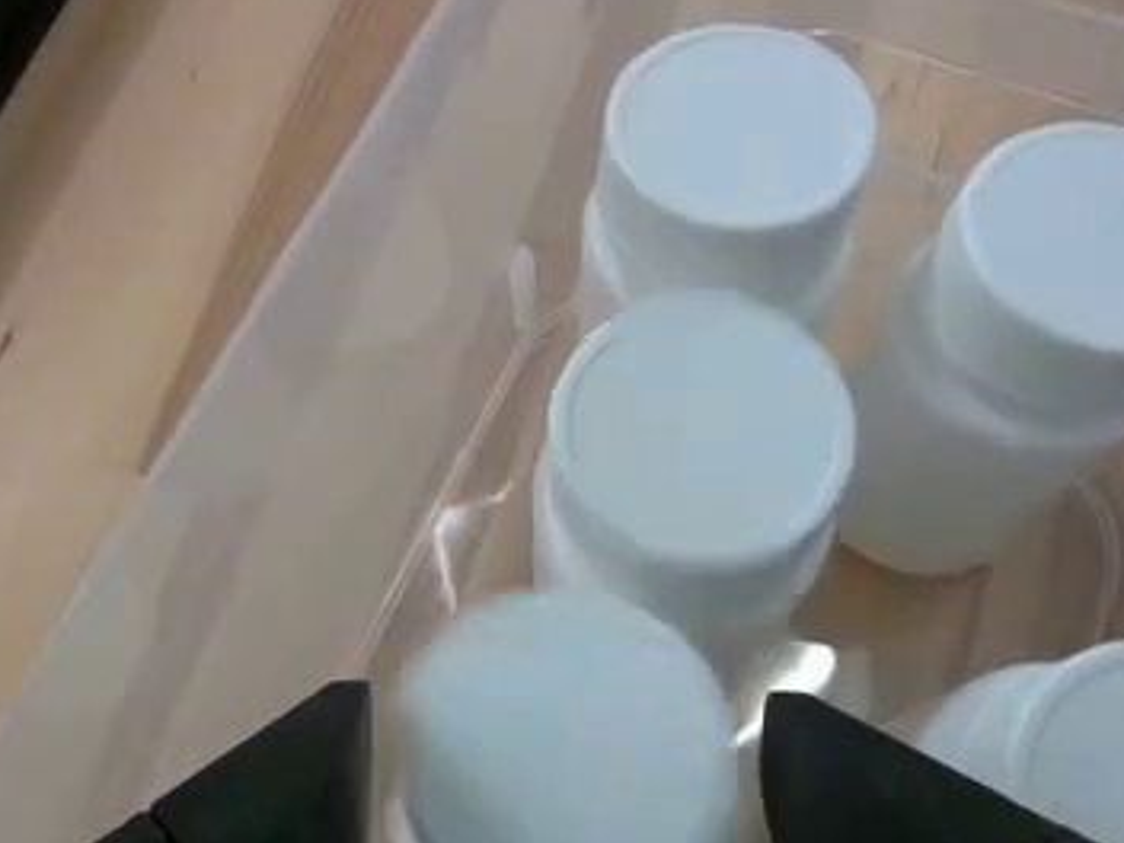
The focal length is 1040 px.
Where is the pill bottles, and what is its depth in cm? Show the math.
Location: (700, 429)
Edge pixels: (556, 388), (828, 543)
Apparent span = √((828 − 556)² + (543 − 388)²) = 313 px
Actual span ≈ 3.8 cm
Distance = focal length × actual span / apparent span = 1040 × 3.8 / 313 = 12.6 cm
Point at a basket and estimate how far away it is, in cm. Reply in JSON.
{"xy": [196, 490], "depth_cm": 21.1}
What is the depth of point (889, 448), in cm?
16.0
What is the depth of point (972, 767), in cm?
11.4
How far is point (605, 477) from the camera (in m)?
0.123
